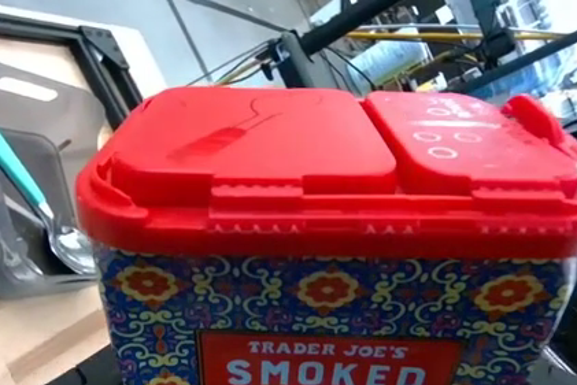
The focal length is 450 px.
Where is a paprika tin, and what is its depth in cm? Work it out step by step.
Pixel: (341, 261)
Edges: (102, 289), (572, 289)
Size in pixels = 572 - 102 = 470 px
Actual size: about 5.9 cm
Distance from the camera = focal length * actual size / size in pixels = 450 * 5.9 / 470 = 5.6 cm
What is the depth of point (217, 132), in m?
0.063
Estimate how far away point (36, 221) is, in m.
0.434
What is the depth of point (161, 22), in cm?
256.0
